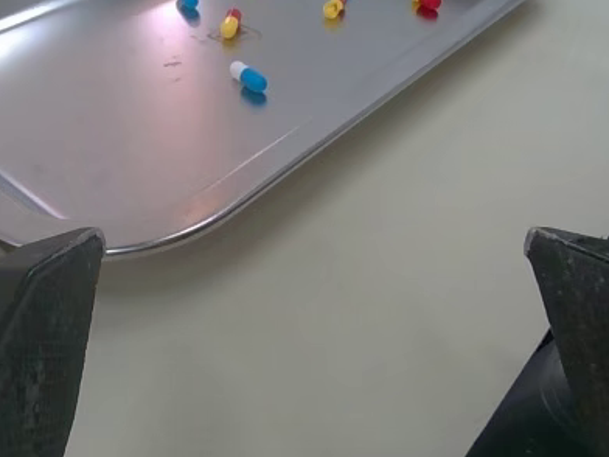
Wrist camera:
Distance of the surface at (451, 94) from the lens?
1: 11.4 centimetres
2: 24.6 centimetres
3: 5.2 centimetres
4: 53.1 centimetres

2

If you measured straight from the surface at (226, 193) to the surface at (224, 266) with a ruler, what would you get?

2.2 centimetres

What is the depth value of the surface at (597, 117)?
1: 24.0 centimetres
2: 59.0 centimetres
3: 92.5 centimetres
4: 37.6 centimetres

1

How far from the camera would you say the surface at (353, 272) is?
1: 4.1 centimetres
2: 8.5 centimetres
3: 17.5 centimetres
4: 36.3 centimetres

3

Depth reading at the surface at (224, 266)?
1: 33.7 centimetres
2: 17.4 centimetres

2

